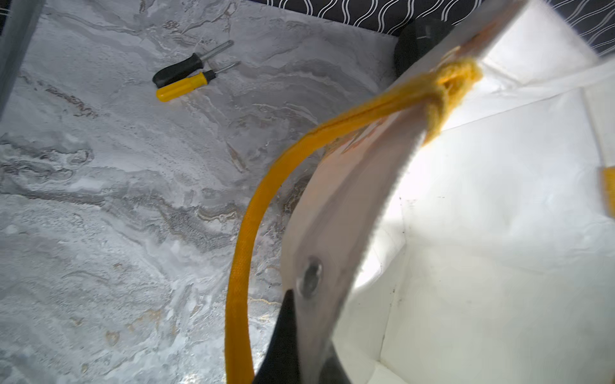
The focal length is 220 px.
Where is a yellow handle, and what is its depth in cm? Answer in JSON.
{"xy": [176, 90], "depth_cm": 32.2}
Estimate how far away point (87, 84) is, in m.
0.31
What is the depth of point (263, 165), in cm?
33.7
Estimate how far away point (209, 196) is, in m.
0.31
